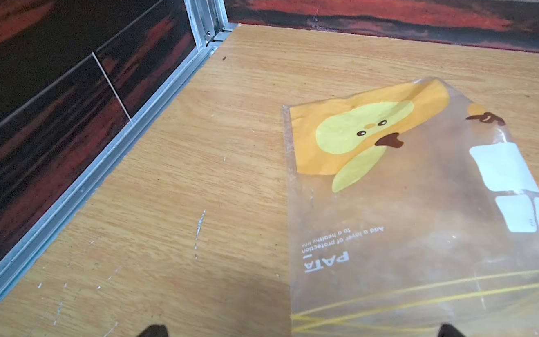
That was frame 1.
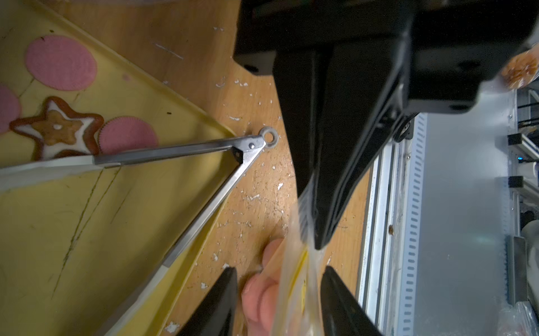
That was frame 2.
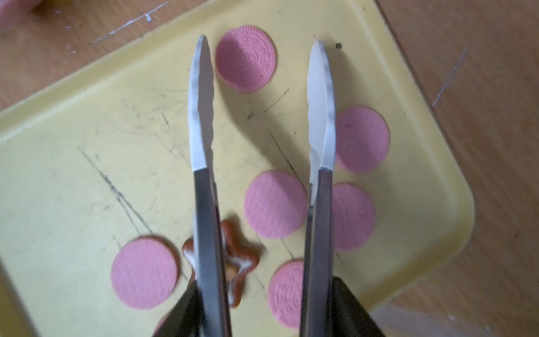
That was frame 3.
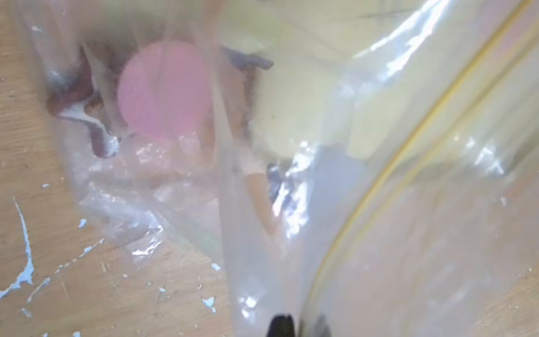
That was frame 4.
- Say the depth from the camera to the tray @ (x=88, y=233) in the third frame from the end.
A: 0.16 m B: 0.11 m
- A
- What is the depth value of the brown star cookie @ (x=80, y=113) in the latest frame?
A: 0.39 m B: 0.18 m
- B
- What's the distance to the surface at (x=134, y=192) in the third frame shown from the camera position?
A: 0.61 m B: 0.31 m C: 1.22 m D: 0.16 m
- D
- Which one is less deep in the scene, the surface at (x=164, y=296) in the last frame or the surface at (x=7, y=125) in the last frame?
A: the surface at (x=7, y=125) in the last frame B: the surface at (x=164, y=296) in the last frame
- A
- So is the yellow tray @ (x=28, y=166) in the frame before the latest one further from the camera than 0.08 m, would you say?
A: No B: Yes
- B
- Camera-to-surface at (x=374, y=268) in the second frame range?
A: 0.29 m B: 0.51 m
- A
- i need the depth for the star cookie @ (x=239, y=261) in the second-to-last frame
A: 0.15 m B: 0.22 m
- A
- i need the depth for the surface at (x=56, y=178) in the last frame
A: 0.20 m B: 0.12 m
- A
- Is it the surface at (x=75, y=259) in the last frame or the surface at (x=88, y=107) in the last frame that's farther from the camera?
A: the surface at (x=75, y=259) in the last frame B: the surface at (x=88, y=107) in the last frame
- A
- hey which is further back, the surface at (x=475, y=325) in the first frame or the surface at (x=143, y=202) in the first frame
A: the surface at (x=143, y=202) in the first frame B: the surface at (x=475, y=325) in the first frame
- A
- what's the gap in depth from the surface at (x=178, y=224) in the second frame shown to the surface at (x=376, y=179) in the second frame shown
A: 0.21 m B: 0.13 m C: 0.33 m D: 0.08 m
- B
